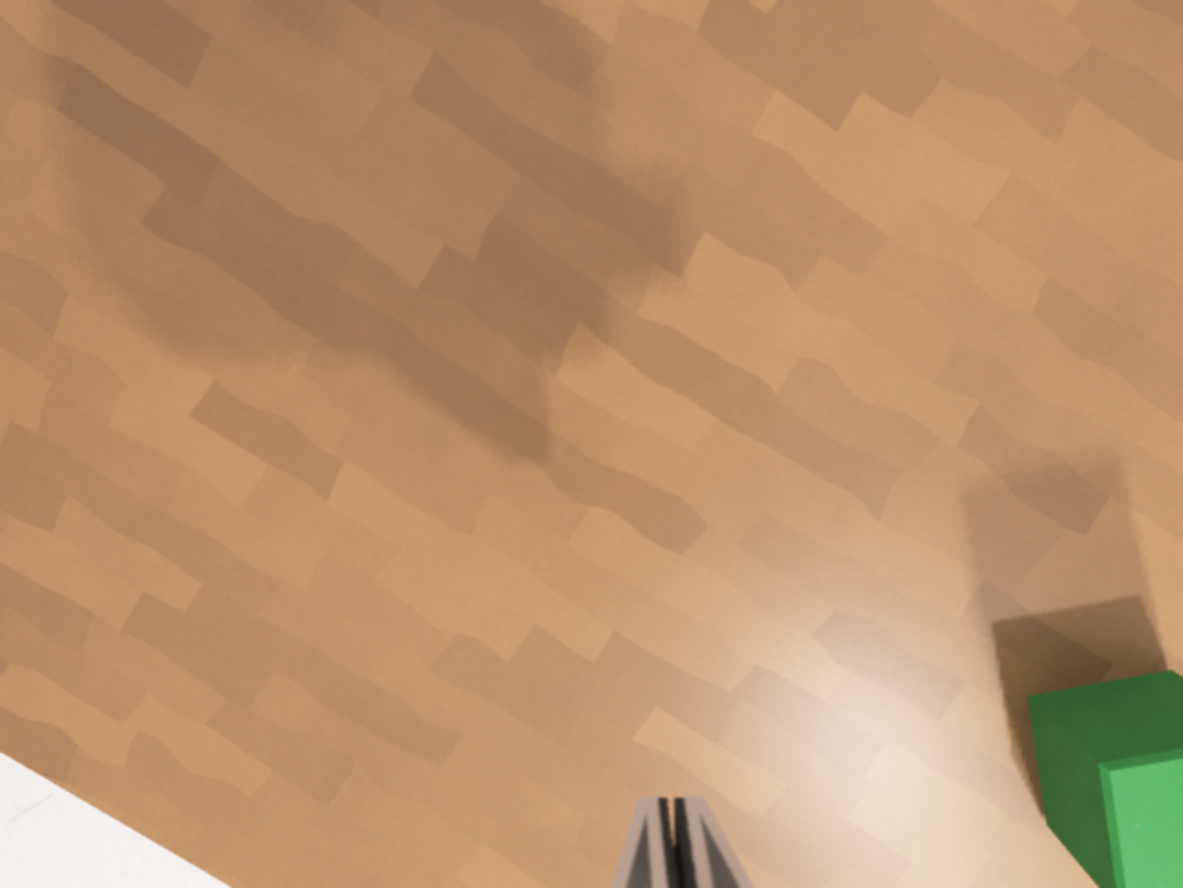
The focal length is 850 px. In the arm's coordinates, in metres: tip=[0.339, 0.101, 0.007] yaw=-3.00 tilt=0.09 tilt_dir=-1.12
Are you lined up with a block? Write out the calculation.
Block: pixel (1115, 777)
Spot straight below the gripper: (652, 631)
Offset right in the picture ≈ 0.095 m
Offset up in the picture ≈ -0.018 m
Picture right, in the arm's axes = (cos(yaw), sin(yaw)) = (cos(-3.00), sin(-3.00)) = (-0.990, -0.141)
Picture up, in the arm's axes = (-sin(yaw), cos(yaw)) = (0.141, -0.990)
Move = offset right * picture right + offset up * picture up = 0.095 * (-0.990, -0.141) + (-0.018) * (0.141, -0.990) = (-0.097, 0.004) m
New position = tip + move = (0.339, 0.101) + (-0.097, 0.004) = (0.242, 0.105) m
Distance to move = sqrt((-0.097)^2 + 0.004^2) = 0.097 m
Lined up (within 0.02 m)? 0.097 >= 0.02, so no
